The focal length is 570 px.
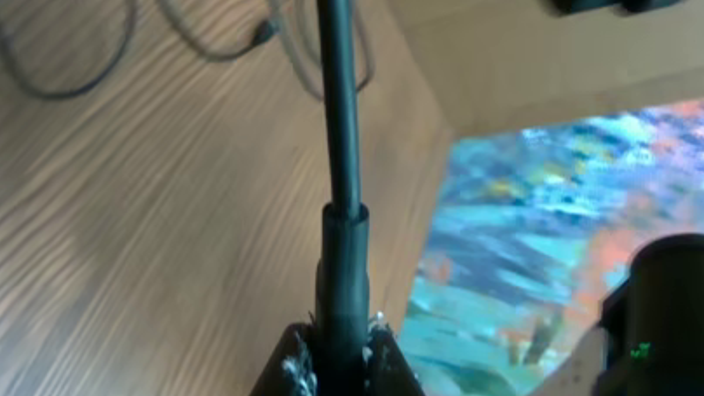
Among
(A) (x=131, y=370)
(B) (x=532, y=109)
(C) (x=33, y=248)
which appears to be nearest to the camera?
(C) (x=33, y=248)

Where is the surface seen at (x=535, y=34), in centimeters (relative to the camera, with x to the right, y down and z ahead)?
(24.8, -22.1, 74.8)

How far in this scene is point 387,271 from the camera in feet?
2.223

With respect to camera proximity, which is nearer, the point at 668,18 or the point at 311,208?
the point at 311,208

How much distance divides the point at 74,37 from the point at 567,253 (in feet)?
3.043

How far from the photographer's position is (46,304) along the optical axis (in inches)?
13.26

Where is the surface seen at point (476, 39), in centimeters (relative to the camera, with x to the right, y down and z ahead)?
(17.4, -22.2, 77.7)

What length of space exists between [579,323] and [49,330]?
1.095m

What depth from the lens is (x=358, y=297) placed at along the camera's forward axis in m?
0.087

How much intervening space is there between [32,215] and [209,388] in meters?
0.185

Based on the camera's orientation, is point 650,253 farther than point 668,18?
No

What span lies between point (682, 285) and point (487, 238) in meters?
0.846

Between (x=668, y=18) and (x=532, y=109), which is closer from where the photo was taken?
(x=668, y=18)

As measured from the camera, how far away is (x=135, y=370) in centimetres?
38.2

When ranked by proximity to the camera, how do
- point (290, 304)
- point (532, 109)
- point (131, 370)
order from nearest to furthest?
point (131, 370) < point (290, 304) < point (532, 109)

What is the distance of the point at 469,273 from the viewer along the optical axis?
118.9 cm

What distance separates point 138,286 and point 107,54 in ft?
0.532

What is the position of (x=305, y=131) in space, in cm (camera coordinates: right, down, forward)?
(-4.7, -6.8, 57.3)

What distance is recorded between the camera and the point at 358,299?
87 millimetres

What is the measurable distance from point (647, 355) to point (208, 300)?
309 mm

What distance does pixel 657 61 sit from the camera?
724 mm

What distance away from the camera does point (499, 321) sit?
1283mm

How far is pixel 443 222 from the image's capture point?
109.5 cm
